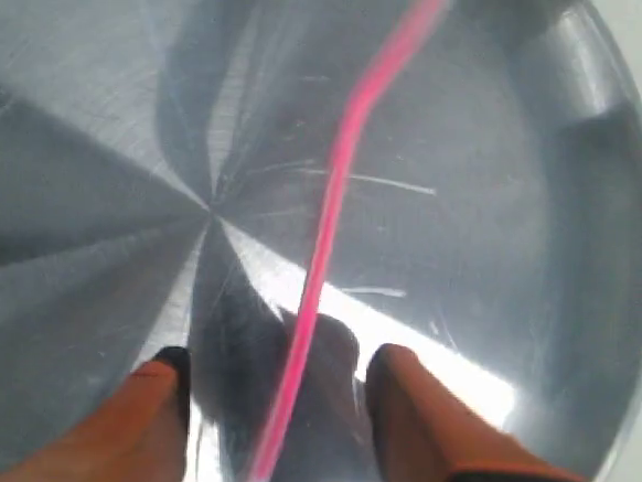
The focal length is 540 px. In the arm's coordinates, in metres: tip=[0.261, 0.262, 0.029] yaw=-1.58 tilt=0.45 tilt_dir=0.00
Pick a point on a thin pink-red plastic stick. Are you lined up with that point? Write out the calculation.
Thin pink-red plastic stick: pixel (329, 220)
Going straight down, the gripper lands at: (283, 364)
Gap right in the image: about 0.013 m
Gap up in the image: about 0.042 m
Image right, in the arm's axes = (cos(yaw), sin(yaw)) = (cos(-1.58), sin(-1.58)) = (-0.009, -1.000)
Image up, in the arm's axes = (-sin(yaw), cos(yaw)) = (1.000, -0.009)
Move = gap right * image right + gap up * image up = 0.013 * (-0.009, -1.000) + 0.042 * (1.000, -0.009) = (0.042, -0.013) m
New position = tip + move = (0.261, 0.262) + (0.042, -0.013) = (0.303, 0.249) m
Length of the move = sqrt(0.042^2 + (-0.013)^2) = 0.044 m
Lined up (within 0.02 m)? 0.044 >= 0.02, so no
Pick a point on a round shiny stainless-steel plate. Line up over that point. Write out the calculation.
Round shiny stainless-steel plate: pixel (70, 164)
Going straight down, the gripper lands at: (283, 364)
Gap right in the image: about -0.063 m
Gap up in the image: about 0.055 m
Image right, in the arm's axes = (cos(yaw), sin(yaw)) = (cos(-1.58), sin(-1.58)) = (-0.009, -1.000)
Image up, in the arm's axes = (-sin(yaw), cos(yaw)) = (1.000, -0.009)
Move = gap right * image right + gap up * image up = -0.063 * (-0.009, -1.000) + 0.055 * (1.000, -0.009) = (0.056, 0.063) m
New position = tip + move = (0.261, 0.262) + (0.056, 0.063) = (0.317, 0.325) m
Length of the move = sqrt(0.056^2 + 0.063^2) = 0.084 m
Already lined up (within 0.02 m)? 0.084 >= 0.02, so no
